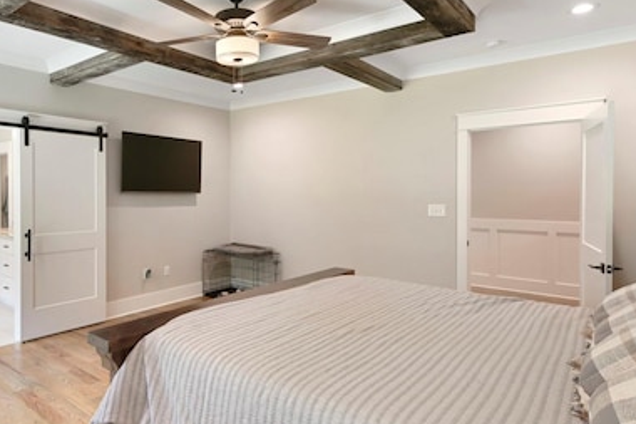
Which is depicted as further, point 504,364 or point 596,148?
point 596,148

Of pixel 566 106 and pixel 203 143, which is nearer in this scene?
pixel 566 106

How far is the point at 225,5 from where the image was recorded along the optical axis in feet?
8.49

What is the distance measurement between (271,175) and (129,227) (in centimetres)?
181

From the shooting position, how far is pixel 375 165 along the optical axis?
4.61 m

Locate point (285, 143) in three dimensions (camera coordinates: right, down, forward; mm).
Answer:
(-447, -835, 5148)

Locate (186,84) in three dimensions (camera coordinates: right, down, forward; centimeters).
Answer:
(-153, -145, 464)

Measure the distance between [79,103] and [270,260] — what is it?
2.81 metres

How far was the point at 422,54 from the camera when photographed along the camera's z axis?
12.9 feet

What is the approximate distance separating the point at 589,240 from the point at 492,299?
1426 millimetres

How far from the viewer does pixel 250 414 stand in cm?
138

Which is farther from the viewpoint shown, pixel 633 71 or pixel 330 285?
pixel 633 71

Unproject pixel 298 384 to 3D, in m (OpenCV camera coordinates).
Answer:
(-0.08, 0.53, 1.37)

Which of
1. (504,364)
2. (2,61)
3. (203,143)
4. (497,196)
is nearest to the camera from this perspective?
(504,364)

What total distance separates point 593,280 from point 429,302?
156 cm

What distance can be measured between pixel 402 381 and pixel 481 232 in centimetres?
521

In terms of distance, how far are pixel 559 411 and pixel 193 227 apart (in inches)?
175

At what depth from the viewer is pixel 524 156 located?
6.03 m

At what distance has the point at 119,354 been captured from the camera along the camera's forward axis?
1.67 metres

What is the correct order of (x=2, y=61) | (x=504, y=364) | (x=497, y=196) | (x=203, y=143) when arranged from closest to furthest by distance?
(x=504, y=364) < (x=2, y=61) < (x=203, y=143) < (x=497, y=196)

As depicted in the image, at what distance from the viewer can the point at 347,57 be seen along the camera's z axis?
319 cm

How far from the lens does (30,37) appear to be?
2942 millimetres

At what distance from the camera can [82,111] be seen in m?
3.91
